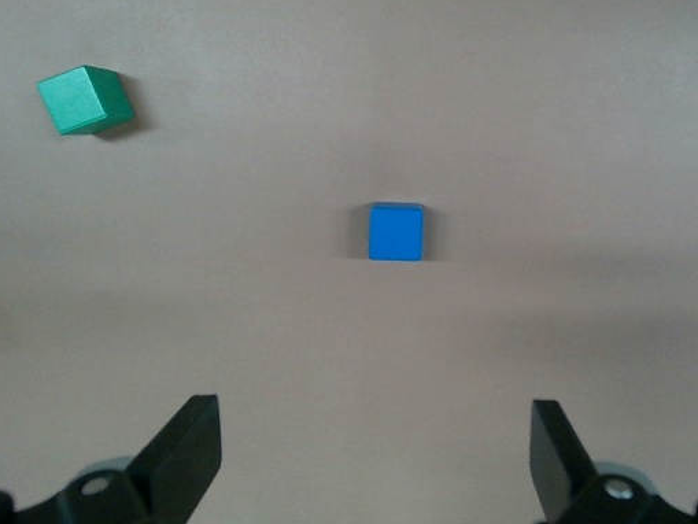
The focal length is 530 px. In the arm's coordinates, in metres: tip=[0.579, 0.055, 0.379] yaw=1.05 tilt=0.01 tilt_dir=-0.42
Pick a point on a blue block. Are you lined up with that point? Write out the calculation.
Blue block: pixel (395, 222)
Spot straight below the gripper: (400, 238)
Error right in the picture ≈ -0.005 m
Error up in the picture ≈ 0.015 m
Picture right, in the arm's axes = (cos(yaw), sin(yaw)) = (cos(1.05), sin(1.05)) = (0.498, 0.867)
Picture up, in the arm's axes = (-sin(yaw), cos(yaw)) = (-0.867, 0.498)
Move = error right · picture right + error up · picture up = -0.005 · (0.498, 0.867) + 0.015 · (-0.867, 0.498) = (-0.015, 0.003) m
New position = tip + move = (0.579, 0.055) + (-0.015, 0.003) = (0.564, 0.058) m
Distance to move = √((-0.015)² + 0.003²) = 0.015 m
Lined up (within 0.02 m)? 0.015 < 0.02, so yes
